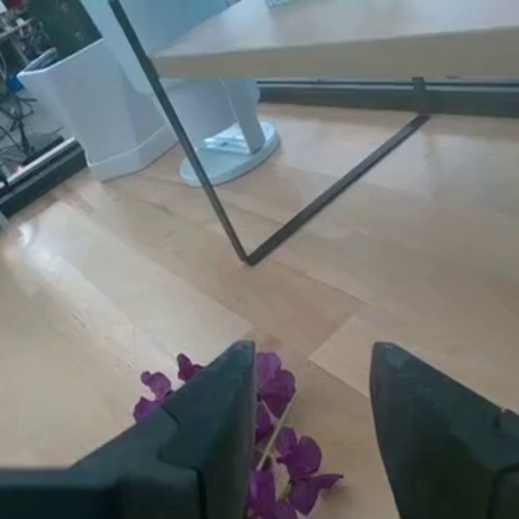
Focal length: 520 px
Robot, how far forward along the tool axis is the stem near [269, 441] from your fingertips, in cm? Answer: approx. 8.3 cm
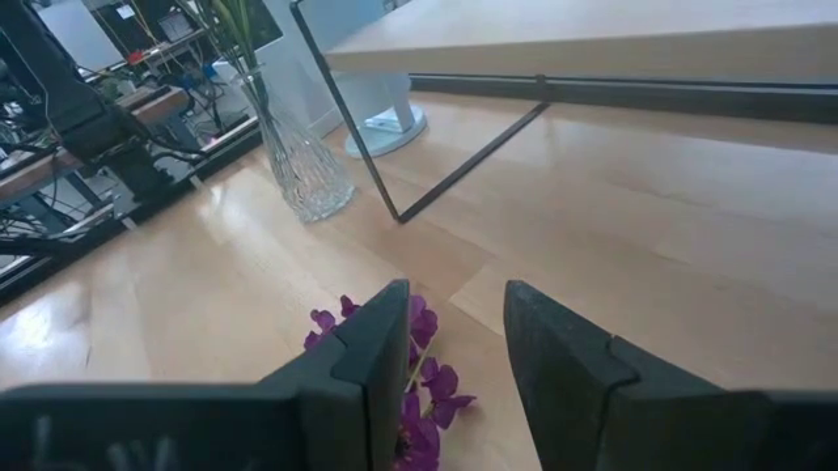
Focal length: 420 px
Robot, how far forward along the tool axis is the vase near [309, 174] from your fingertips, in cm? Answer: approx. 30.7 cm
